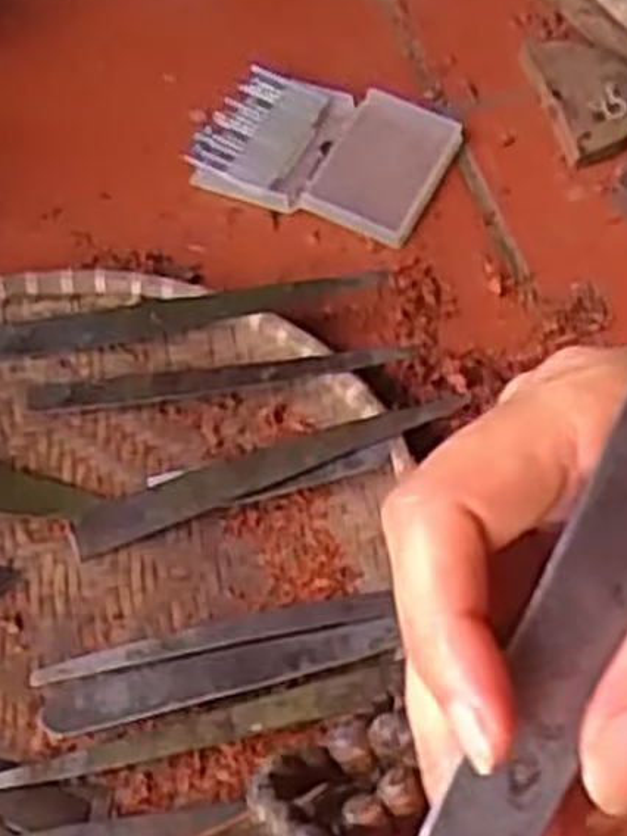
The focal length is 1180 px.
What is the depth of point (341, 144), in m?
0.67
